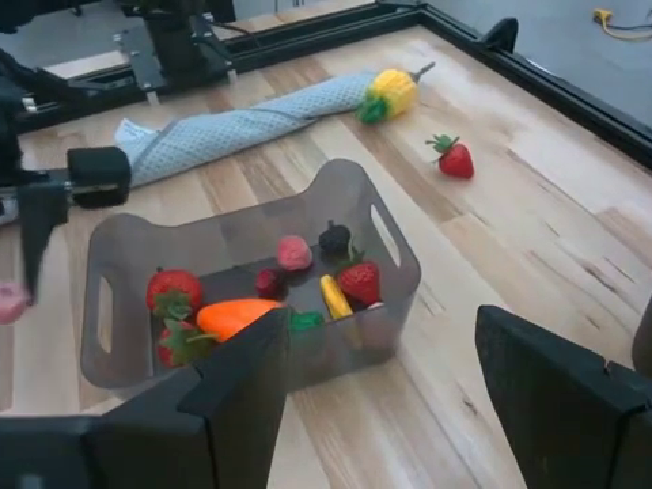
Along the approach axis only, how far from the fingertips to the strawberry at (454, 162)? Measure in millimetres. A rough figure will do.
329mm

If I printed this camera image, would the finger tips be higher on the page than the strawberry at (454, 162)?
no

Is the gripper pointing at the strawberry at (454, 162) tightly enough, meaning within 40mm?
no

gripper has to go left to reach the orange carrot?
yes

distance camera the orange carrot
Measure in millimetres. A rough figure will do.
299mm

